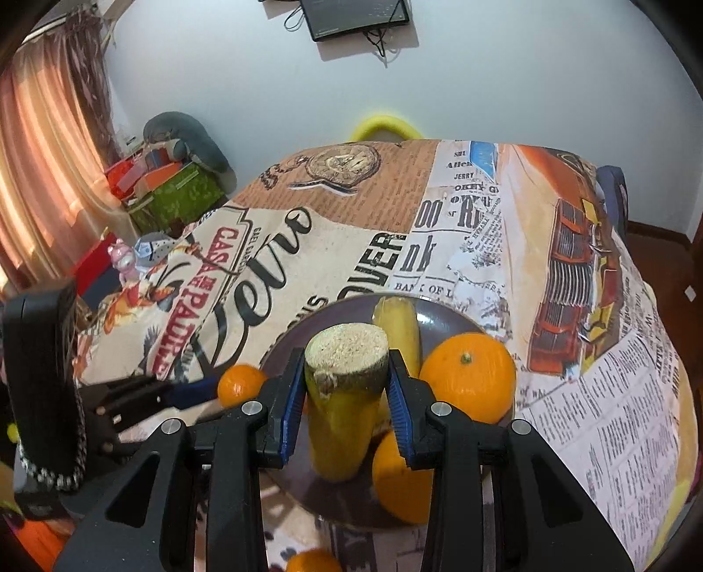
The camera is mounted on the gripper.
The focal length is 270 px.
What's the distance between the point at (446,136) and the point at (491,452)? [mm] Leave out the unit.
1227
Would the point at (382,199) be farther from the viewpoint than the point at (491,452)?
yes
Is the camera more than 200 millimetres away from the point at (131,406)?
no
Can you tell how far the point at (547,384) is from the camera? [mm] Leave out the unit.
158
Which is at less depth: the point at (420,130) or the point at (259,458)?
point at (259,458)
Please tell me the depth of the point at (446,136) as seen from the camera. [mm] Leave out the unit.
975
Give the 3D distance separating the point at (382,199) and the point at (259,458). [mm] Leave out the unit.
371
